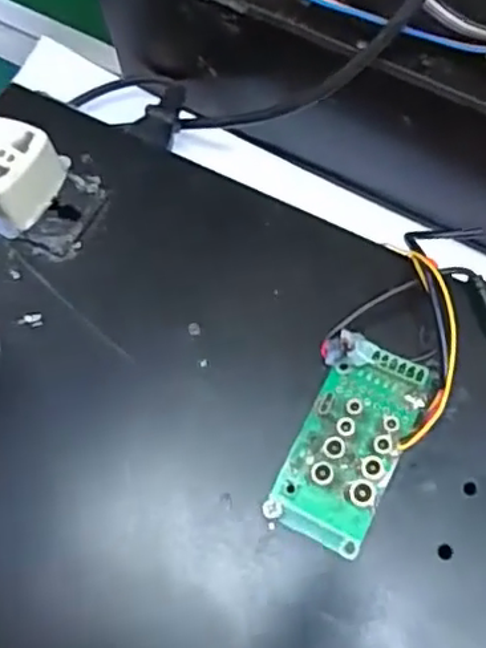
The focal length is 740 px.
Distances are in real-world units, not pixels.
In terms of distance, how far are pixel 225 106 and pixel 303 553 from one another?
0.767 feet

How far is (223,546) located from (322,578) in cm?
3.9

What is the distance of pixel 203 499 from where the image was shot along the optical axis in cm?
30.5

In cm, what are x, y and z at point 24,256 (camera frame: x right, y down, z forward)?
(-9.7, -3.1, 34.8)

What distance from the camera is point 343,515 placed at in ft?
0.947

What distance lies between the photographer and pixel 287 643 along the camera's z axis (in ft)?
0.932

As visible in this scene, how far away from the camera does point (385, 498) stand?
295 mm

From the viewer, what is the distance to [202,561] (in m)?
0.299

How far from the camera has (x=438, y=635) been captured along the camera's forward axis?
0.277 m

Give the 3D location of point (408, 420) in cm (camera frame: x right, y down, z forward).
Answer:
(6.7, 3.8, 29.7)

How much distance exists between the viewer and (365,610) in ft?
0.931

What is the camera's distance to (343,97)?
348mm

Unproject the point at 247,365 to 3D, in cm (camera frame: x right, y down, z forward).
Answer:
(0.3, 1.7, 32.0)

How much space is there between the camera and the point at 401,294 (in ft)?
1.019
